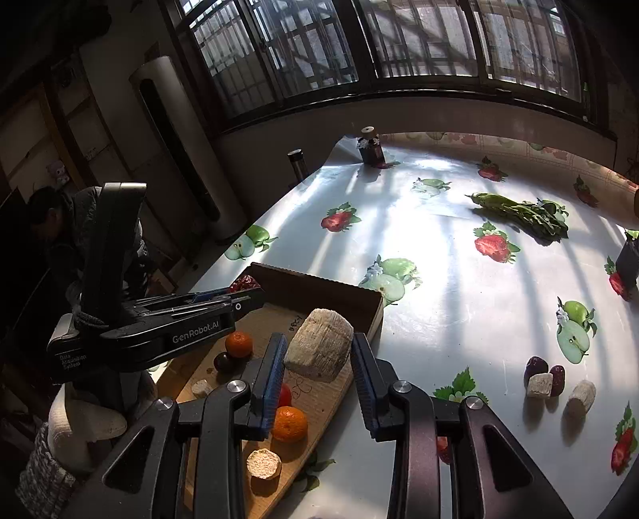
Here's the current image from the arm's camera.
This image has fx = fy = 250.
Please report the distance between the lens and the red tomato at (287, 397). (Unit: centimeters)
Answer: Somewhere near 21.4 cm.
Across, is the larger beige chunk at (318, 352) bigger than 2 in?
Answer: no
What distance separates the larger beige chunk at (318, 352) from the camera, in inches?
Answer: That's 4.1 in.
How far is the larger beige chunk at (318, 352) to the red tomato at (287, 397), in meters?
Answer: 0.141 m
